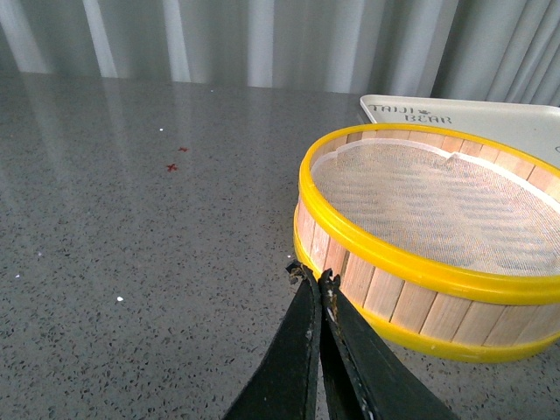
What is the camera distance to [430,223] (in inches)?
10.98

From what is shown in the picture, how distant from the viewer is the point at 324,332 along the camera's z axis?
8.4 centimetres

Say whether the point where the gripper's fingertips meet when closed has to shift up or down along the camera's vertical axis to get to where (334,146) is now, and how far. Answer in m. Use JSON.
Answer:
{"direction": "up", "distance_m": 0.085}

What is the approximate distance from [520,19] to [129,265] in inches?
27.80

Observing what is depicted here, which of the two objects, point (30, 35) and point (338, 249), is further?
point (30, 35)

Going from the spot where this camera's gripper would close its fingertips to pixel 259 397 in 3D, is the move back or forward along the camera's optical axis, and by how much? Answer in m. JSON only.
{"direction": "back", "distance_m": 0.043}

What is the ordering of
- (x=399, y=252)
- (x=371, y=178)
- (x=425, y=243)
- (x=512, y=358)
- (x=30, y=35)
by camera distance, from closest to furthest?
(x=399, y=252)
(x=512, y=358)
(x=425, y=243)
(x=371, y=178)
(x=30, y=35)

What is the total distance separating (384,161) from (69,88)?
582 millimetres

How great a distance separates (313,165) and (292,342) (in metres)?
0.228

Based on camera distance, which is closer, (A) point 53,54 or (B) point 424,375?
(B) point 424,375

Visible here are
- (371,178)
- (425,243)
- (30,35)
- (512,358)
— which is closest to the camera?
(512,358)

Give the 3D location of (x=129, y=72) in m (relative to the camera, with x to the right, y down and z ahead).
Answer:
(-0.287, -0.275, 0.666)

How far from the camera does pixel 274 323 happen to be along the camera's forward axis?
0.739ft

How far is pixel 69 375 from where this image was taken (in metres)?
0.190

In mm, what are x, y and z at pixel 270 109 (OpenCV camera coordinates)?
(-14, -176, 582)

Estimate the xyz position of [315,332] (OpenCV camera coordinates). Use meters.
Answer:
(0.008, 0.025, 0.076)

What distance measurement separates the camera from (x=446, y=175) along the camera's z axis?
0.347 metres

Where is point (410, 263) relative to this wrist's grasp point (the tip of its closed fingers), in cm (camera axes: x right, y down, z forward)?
(6.2, 0.5, 8.5)

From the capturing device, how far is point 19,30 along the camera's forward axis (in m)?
0.621

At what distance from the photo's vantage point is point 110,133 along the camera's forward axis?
46.3 cm

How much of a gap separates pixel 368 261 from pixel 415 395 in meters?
0.144

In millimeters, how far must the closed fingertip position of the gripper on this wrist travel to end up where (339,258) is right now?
121

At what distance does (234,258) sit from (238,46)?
20.18 inches

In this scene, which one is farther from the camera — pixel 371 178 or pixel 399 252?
pixel 371 178

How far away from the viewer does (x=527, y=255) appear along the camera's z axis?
25.2 centimetres

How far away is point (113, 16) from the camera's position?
0.602m

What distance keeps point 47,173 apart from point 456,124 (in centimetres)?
59.3
